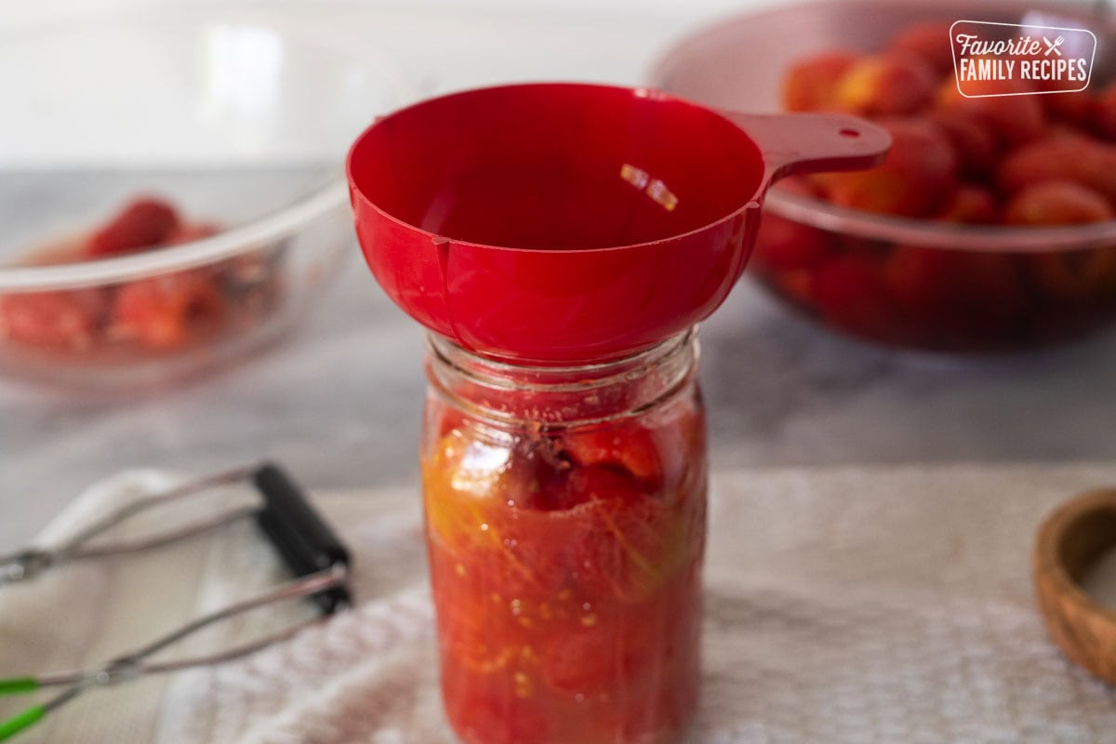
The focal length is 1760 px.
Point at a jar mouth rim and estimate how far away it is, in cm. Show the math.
Position in the image: (553, 373)
Endpoints: (431, 355), (690, 344)
Apparent size = sqrt((690 - 431)^2 + (355 - 344)^2) = 259 px
Real size: about 8.2 cm
Distance = focal length * real size / apparent size = 1760 * 8.2 / 259 = 55.7 cm
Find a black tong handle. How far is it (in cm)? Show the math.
Position in the image: (299, 533)
Endpoints: (260, 466), (344, 605)
Apparent size = sqrt((344 - 260)^2 + (605 - 466)^2) = 162 px
Real size: about 6.5 cm
Distance = focal length * real size / apparent size = 1760 * 6.5 / 162 = 70.6 cm
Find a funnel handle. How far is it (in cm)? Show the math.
Position in the image: (814, 140)
Endpoints: (724, 113), (887, 147)
Apparent size = sqrt((887 - 724)^2 + (147 - 113)^2) = 167 px
Real size: about 5.2 cm
Distance = focal length * real size / apparent size = 1760 * 5.2 / 167 = 54.8 cm
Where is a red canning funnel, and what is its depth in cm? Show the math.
Position in the image: (575, 208)
Endpoints: (361, 240), (878, 160)
Apparent size = sqrt((878 - 361)^2 + (240 - 160)^2) = 523 px
Real size: about 16.7 cm
Distance = focal length * real size / apparent size = 1760 * 16.7 / 523 = 56.2 cm
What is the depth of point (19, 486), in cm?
77.7
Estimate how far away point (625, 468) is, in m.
0.556
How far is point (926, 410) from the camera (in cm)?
82.0
